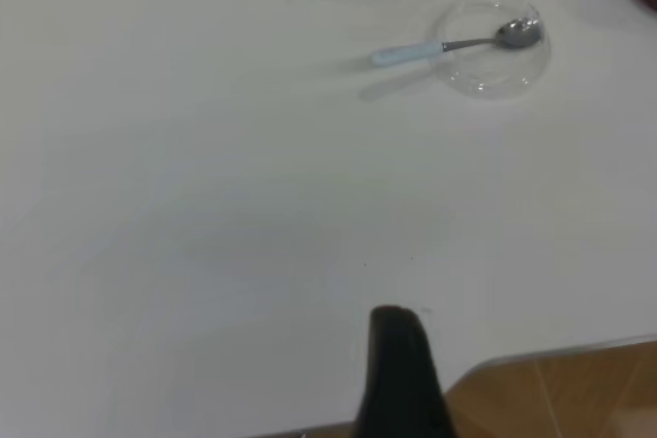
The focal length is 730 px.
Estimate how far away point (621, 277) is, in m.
0.482
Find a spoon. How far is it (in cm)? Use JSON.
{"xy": [521, 33], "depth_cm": 55.8}
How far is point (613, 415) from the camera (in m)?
1.201
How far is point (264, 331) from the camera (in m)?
0.474
